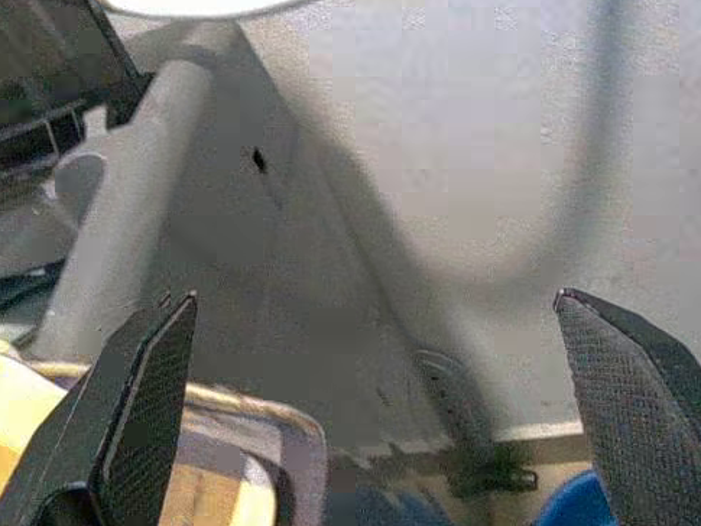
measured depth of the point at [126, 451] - 7.6 centimetres
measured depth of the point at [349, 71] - 45.8 centimetres
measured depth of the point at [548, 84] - 45.6 centimetres
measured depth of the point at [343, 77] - 46.2 centimetres
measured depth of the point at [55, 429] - 7.5 centimetres
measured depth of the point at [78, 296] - 20.3 centimetres
